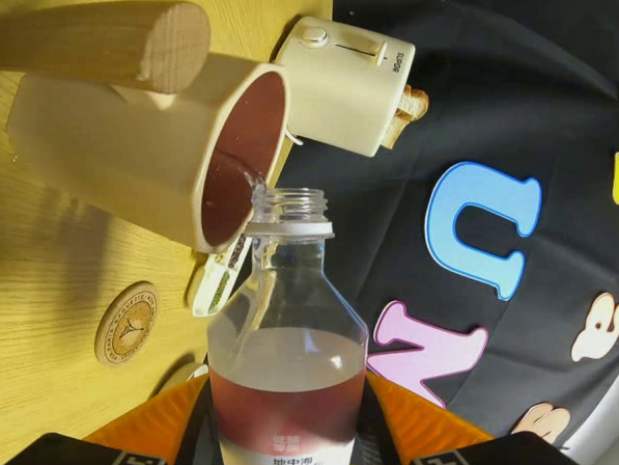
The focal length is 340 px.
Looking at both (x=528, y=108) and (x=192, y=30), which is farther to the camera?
(x=528, y=108)

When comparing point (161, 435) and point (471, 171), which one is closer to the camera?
point (161, 435)

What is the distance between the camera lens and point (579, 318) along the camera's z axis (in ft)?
2.391

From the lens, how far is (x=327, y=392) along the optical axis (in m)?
0.101

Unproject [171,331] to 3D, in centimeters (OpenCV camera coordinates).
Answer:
(-14.7, 12.2, 32.9)

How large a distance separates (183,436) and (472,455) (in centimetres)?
8.9

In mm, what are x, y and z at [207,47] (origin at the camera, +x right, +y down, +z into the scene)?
(-26, -55, 73)

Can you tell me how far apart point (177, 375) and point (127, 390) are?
0.332ft

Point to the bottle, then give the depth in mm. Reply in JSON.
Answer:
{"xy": [286, 366], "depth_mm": 101}

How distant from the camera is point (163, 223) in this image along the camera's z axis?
4.32 inches

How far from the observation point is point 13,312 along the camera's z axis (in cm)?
12.4

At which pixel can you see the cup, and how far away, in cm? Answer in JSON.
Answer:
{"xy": [161, 148], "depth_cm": 9.4}

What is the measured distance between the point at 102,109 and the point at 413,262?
28.46 inches

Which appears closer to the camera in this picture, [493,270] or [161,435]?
[161,435]

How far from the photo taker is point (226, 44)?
278mm

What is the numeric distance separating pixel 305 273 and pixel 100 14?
0.112m

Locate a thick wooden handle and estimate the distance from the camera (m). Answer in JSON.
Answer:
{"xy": [92, 43], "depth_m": 0.056}

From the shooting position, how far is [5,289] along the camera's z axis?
119mm

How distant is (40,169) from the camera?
0.115 meters

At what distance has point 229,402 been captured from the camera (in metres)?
0.105
